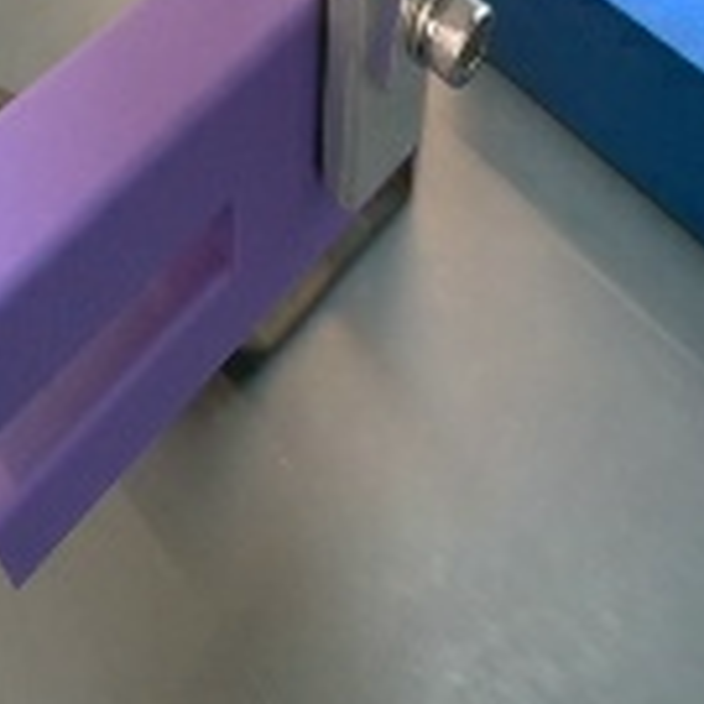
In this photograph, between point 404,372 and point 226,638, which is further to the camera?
point 404,372

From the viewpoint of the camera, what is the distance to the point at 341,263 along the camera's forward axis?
0.940ft

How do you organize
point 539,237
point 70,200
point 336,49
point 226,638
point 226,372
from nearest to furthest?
point 70,200
point 336,49
point 226,638
point 226,372
point 539,237

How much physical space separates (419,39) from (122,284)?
2.16 inches

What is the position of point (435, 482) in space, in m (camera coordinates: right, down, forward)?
(0.025, 0.030, 0.260)

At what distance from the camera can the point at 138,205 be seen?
119mm

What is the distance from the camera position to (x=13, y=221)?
10.8cm

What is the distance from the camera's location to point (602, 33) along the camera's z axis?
0.945ft

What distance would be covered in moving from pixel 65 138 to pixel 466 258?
0.199m

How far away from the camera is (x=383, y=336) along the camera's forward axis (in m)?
0.281

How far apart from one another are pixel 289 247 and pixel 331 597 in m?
0.106

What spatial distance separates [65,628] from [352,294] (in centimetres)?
12.4

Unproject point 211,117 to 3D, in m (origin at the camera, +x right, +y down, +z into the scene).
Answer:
(-0.022, -0.027, 0.123)

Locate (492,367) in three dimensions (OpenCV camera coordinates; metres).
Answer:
(0.046, 0.003, 0.278)

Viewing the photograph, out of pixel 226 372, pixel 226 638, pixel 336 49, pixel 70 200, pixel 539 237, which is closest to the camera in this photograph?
pixel 70 200

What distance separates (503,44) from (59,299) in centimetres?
25.1

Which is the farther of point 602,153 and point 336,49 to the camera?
point 602,153

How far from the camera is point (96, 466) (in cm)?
14.6

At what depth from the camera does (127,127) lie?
0.384 feet

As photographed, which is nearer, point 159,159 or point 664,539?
point 159,159

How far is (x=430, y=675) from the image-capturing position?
0.237m

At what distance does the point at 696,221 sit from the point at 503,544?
0.118 meters

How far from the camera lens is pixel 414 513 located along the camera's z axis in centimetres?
25.6
